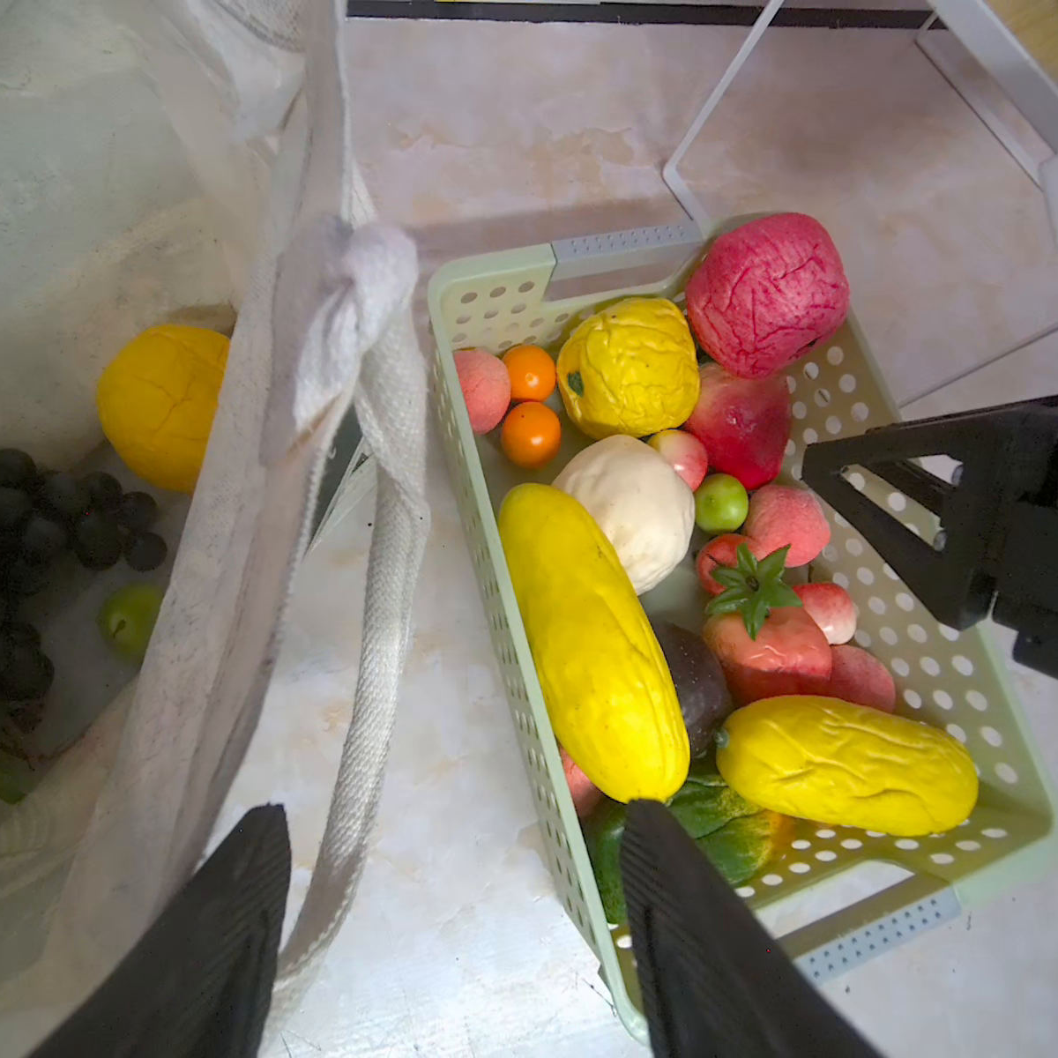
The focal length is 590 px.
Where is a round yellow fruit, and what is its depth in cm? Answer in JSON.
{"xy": [161, 404], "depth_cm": 24.4}
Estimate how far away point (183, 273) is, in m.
0.284
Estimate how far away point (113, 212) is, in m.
0.243
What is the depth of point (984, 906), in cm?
31.7
